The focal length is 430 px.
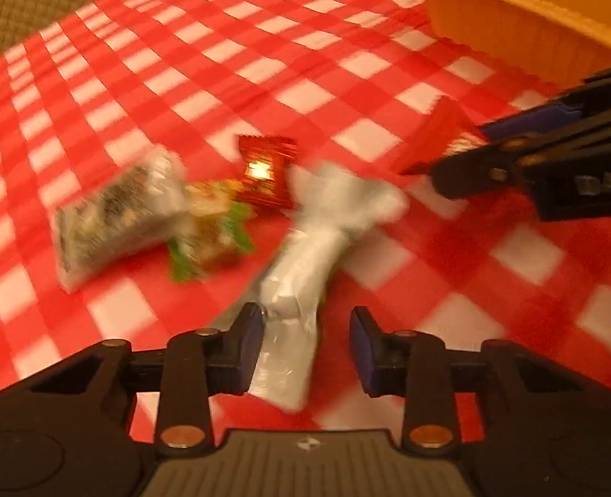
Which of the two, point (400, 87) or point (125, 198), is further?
point (400, 87)

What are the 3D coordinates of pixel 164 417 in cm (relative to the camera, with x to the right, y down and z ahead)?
(-2.4, 3.0, 6.8)

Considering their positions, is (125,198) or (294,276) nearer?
(294,276)

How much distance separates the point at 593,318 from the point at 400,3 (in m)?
0.31

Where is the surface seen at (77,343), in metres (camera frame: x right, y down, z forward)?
(-0.111, 0.049, 0.185)

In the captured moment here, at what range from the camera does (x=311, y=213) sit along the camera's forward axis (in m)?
0.18

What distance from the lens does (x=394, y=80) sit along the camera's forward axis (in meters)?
0.27

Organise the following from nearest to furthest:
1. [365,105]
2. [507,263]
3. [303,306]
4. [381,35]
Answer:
[303,306]
[507,263]
[365,105]
[381,35]

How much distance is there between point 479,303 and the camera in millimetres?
176

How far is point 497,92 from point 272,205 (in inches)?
6.85

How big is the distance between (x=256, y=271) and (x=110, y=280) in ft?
0.26

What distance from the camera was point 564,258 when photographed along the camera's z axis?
0.595ft

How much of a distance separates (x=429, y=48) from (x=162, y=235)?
23.8cm

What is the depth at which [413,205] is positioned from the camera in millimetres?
210

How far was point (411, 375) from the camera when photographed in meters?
0.08

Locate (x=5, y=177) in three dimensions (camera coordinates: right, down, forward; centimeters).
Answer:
(-22.8, -4.8, 26.1)

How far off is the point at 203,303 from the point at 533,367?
0.481ft

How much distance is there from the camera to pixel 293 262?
0.531 ft

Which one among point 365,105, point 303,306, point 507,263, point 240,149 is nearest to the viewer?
point 303,306

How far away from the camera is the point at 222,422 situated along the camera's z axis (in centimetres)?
16.0

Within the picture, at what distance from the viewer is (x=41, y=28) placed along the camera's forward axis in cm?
80.9

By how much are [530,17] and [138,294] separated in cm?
28.1

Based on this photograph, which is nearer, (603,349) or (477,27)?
(603,349)
